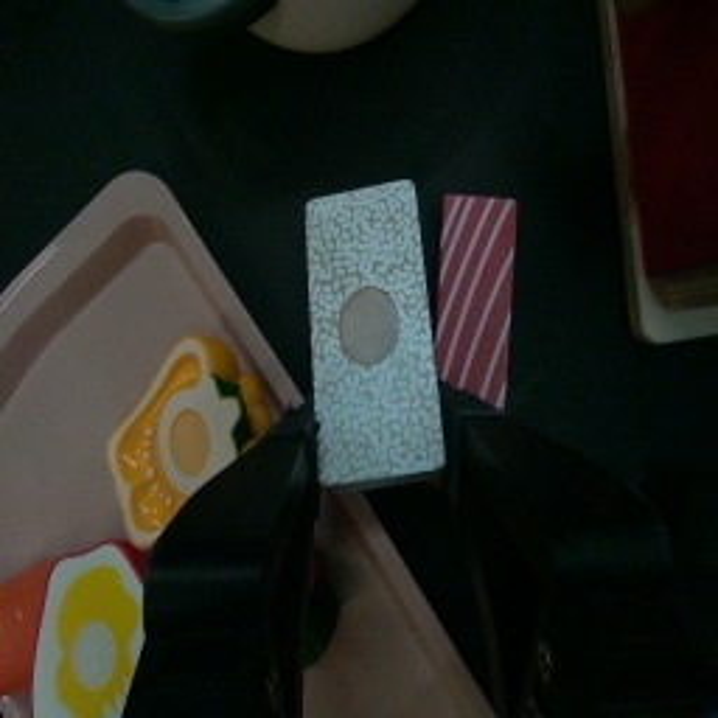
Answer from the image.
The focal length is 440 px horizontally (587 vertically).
Of the red-and-white striped salmon slice located at [478, 284] and the pink plate located at [116, 295], the one sitting further away is the pink plate.
The photo places the flat speckled white rice block located at [374, 332] at a depth of thirteen centimetres.
Pixel [489, 444] has a depth from the camera of ten centimetres.
Pixel [74, 102] lies at roughly eighteen centimetres from the camera.
Measured point to point, the red-and-white striped salmon slice located at [478, 284] and the pink plate located at [116, 295] are fourteen centimetres apart.
